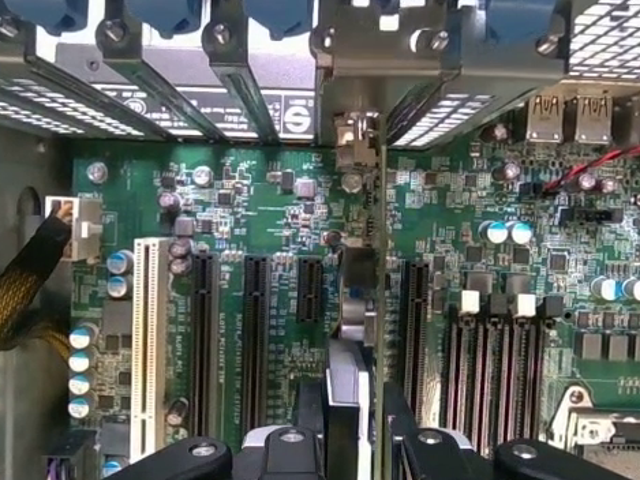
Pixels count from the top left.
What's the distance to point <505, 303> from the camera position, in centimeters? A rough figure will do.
I'd estimate 19 cm.
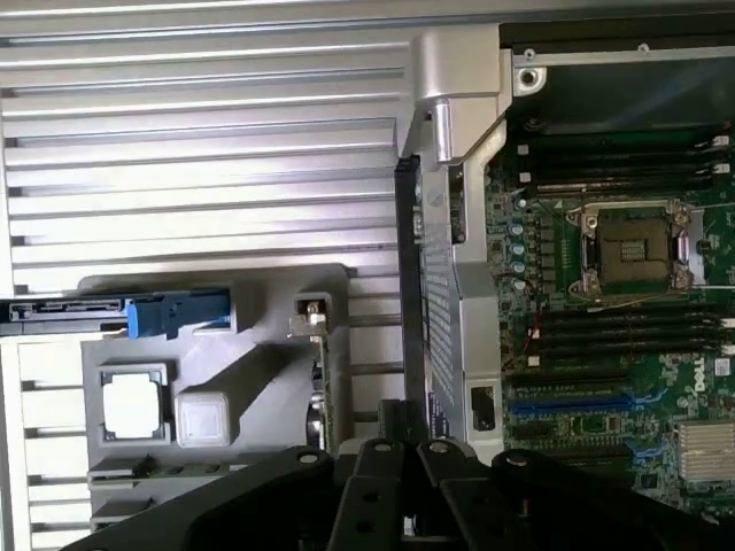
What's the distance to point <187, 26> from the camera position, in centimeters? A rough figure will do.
I'd estimate 35 cm.
